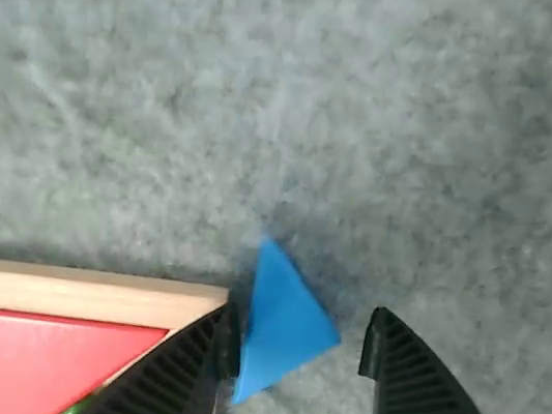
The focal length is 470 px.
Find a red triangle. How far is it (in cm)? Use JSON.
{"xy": [10, 370], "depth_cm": 12.4}
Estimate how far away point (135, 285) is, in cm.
11.9
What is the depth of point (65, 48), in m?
0.113
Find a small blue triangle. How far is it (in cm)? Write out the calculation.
Pixel: (291, 329)
Edge pixels: (248, 320), (339, 337)
Span in the image = √((339 - 248)² + (337 - 320)²) = 93 px
Real span ≈ 2.4 cm
Depth = focal length · real span / span in the image = 470 · 2.4 / 93 = 12.1 cm
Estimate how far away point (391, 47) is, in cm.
11.3
